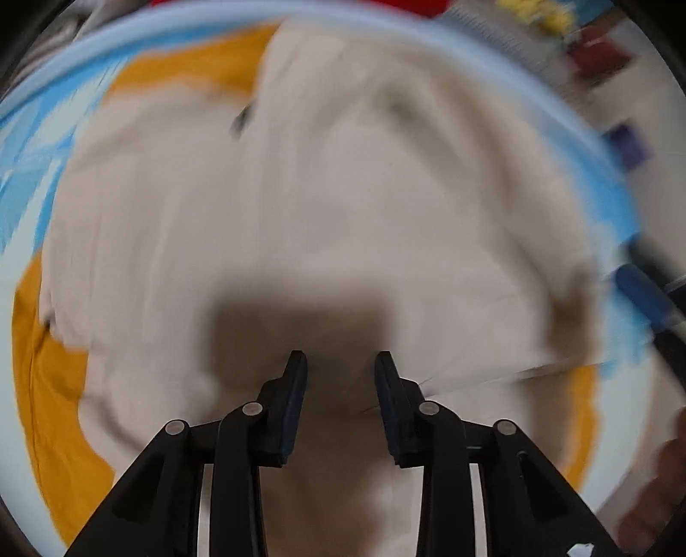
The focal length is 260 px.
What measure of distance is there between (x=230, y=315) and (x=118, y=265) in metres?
0.080

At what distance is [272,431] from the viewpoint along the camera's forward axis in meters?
0.070

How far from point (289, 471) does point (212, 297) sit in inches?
3.91

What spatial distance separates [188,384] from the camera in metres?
0.114

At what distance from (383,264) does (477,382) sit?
8.7 centimetres

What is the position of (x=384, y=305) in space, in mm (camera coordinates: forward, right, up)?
(130, 22, -8)

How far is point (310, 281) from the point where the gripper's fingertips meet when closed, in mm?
42

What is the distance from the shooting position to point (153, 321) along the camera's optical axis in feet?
0.381

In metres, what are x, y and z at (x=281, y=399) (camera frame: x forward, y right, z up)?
(0.084, -0.021, -0.038)

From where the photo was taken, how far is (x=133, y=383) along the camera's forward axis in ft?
0.345

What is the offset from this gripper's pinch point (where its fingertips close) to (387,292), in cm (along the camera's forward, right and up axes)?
(0.1, 2.3, 3.3)

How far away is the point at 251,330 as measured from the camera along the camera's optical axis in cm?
12.6

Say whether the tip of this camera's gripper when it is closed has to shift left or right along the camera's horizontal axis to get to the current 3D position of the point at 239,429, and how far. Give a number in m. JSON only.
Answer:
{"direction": "left", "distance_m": 0.030}

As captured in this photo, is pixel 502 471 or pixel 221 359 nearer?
pixel 502 471

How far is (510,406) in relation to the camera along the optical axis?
0.124 metres

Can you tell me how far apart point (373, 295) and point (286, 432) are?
7.9 cm

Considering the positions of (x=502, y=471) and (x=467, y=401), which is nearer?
(x=502, y=471)

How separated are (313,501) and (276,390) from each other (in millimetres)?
75

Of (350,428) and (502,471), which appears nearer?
(502,471)

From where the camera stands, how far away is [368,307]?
130 mm

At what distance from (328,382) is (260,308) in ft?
0.165

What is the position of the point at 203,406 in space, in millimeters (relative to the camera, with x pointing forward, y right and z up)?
(112, -71, -60)

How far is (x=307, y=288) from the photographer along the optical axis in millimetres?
131

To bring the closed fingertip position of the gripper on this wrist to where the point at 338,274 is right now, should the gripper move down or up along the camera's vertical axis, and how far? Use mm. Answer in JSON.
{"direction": "up", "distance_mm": 43}

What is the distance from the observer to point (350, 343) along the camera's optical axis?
127 millimetres
